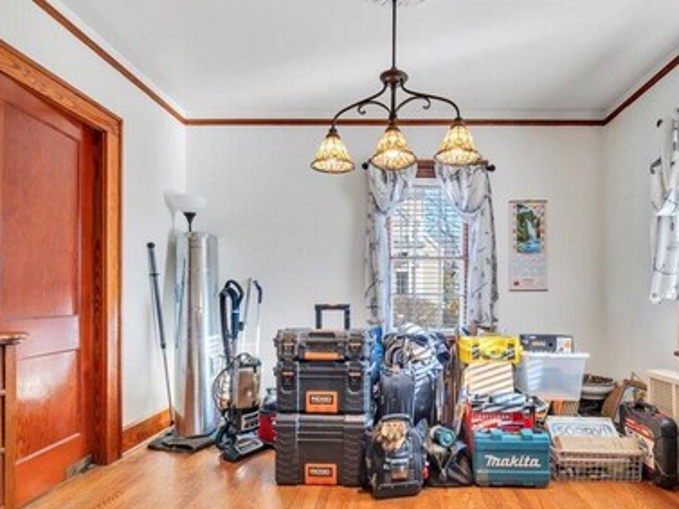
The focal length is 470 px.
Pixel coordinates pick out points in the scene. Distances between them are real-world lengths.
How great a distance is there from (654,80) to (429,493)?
3.11 meters

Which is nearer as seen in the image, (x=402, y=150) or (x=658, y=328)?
(x=402, y=150)

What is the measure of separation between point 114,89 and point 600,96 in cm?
353

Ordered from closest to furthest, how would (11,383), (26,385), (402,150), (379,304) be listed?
(11,383)
(402,150)
(26,385)
(379,304)

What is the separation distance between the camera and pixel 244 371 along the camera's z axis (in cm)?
330

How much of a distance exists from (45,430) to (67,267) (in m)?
0.93

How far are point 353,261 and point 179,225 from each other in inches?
57.5

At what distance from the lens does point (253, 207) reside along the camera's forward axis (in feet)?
14.0

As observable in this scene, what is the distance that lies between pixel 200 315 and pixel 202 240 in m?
0.59

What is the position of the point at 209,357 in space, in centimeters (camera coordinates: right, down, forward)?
(-95, 79, 366)

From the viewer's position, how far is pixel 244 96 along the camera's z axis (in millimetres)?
3960

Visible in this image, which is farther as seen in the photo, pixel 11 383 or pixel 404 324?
pixel 404 324

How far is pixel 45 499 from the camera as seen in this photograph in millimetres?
2565

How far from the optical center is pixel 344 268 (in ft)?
13.5

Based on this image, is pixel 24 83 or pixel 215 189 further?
pixel 215 189

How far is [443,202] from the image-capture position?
4.07 m

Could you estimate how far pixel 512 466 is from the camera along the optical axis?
8.01 feet

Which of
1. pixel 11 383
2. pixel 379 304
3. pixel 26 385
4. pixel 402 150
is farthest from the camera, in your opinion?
pixel 379 304

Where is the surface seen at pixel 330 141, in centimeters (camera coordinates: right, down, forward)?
(-2, -55, 243)

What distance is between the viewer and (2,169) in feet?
8.36

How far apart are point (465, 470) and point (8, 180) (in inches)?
111

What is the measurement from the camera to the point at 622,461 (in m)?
2.45

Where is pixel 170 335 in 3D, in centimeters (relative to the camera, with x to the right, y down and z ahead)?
(-128, 65, 382)
